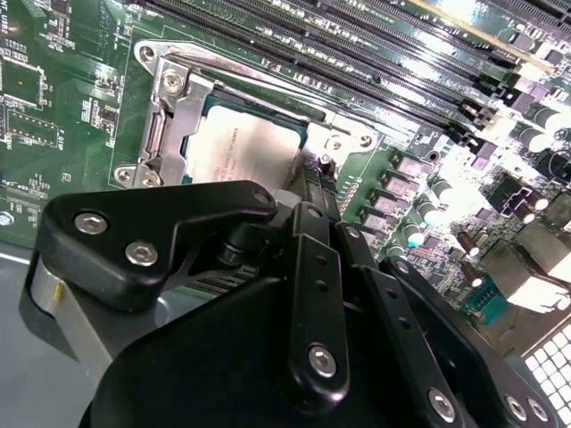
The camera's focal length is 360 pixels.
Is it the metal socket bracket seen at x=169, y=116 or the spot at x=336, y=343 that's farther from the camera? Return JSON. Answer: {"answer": "metal socket bracket seen at x=169, y=116"}
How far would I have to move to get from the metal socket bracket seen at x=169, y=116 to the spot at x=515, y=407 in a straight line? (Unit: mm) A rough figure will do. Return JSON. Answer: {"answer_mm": 142}
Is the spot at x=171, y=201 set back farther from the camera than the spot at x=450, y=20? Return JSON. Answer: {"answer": false}
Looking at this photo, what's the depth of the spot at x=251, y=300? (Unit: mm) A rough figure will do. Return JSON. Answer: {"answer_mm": 78}
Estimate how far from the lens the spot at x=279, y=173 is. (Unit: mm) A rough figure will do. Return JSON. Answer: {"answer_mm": 153}
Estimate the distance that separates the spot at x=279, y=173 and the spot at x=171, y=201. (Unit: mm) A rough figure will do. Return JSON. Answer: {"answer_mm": 70}
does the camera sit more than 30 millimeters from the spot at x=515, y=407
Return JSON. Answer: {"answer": true}
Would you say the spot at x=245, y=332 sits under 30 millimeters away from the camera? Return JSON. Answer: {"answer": false}
